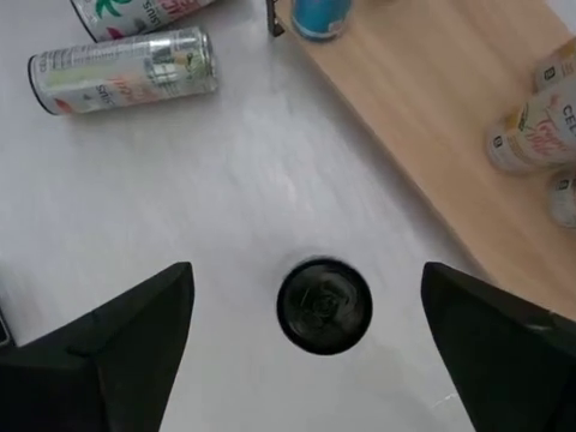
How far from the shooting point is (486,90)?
1.141 ft

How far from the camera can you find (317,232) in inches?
14.99

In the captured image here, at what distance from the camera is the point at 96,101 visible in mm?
346

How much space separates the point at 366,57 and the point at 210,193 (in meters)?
0.191

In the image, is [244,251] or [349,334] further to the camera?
[244,251]

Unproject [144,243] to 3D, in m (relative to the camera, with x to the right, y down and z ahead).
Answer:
(-0.141, 0.026, 0.377)

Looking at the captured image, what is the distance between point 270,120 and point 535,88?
24.2cm

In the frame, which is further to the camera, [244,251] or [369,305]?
[244,251]

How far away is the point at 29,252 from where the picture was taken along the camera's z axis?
14.72 inches

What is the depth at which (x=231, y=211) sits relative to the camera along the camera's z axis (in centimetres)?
38.1

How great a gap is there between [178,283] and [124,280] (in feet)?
1.050

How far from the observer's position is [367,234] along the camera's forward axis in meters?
0.381

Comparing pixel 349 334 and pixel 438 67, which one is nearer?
pixel 349 334

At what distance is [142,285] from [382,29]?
1.099ft

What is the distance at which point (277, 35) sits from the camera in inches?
15.47

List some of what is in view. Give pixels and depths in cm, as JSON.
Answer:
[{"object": "table", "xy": [153, 192], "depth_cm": 38.0}]

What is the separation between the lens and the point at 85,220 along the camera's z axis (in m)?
0.377

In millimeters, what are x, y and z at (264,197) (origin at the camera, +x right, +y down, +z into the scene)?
(-23, -18, 382)
